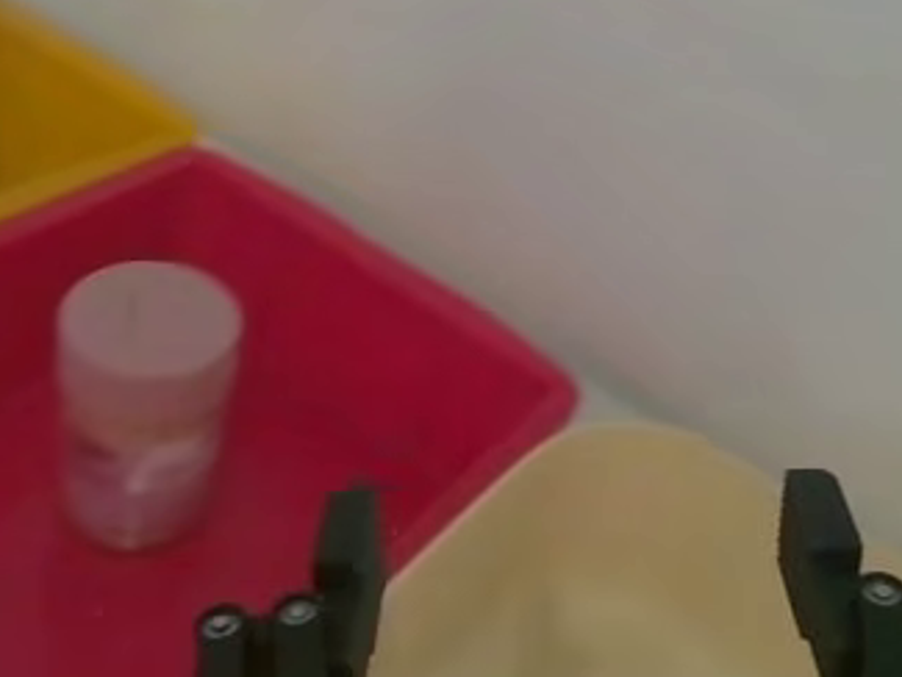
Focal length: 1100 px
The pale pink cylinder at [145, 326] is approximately 4.4 cm in width.
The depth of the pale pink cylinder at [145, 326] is 31.0 cm.
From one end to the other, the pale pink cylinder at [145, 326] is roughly 8.8 cm.
